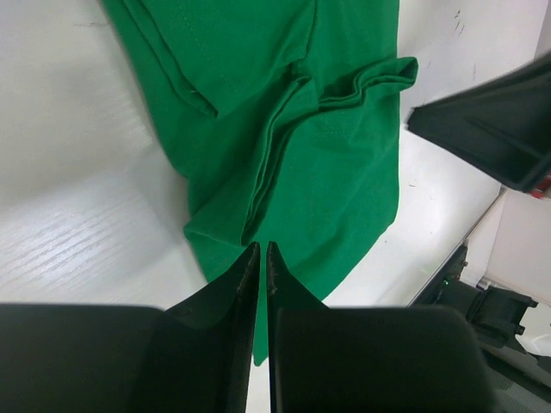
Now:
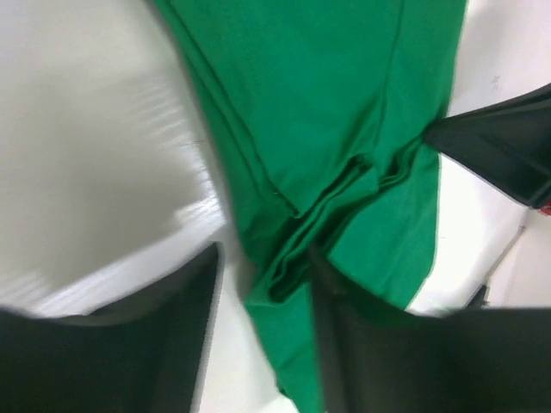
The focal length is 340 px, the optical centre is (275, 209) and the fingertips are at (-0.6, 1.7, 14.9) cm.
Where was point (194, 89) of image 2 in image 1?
out of view
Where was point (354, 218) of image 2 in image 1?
[291, 135]
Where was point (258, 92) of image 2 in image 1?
out of view
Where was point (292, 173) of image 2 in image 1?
[210, 71]
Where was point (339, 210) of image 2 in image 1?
[279, 130]
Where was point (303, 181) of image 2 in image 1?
[223, 81]
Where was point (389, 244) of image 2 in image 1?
[340, 175]
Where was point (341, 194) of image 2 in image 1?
[281, 113]
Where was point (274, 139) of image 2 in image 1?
[186, 30]
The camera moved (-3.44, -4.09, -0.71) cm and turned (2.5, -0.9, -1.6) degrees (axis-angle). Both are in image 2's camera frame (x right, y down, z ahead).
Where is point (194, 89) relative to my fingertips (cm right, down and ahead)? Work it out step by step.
Same point in image 1: out of view, so can't triangulate
Depth by eye ~ 13.6 cm
Right of the camera = (x - centre x) * depth / focal length = (194 - 275) * 13.6 / 340 = -3.2 cm
Down from the camera = (y - centre y) * depth / focal length = (89 - 209) * 13.6 / 340 = -4.8 cm
From the fingertips = (right, down, depth) - fingertips = (-3.2, -4.8, 13.6) - (-0.6, 1.7, 14.9) = (-2.6, -6.5, -1.3) cm
Between the fingers? no
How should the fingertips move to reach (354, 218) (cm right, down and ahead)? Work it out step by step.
Same point in image 1: (291, 135)
Lens distortion: small
Without the rotation = (291, 135) rotated by (-2.5, 0.9, 1.6) degrees = (298, 151)
Disparity in y = 151 - 218 = -67 px
Pixels from centre = 151 - 209 = -58 px
Depth = (focal length * move down - pixels from centre * move ahead) / disparity = (340 * (-4.09) - (-58) * (-0.71)) / (-67) = (-1390.6 - 41.18) / (-67) = -1431.78 / (-67) = 21.4 cm
Right of the camera = (x - centre x) * depth / focal length = (354 - 275) * 21.4 / 340 = 5.0 cm
Down from the camera = (y - centre y) * depth / focal length = (218 - 209) * 21.4 / 340 = 0.6 cm
From the fingertips = (right, down, depth) - fingertips = (5.0, 0.6, 21.4) - (-0.6, 1.7, 14.9) = (5.6, -1.1, 6.5) cm
Between the fingers? no
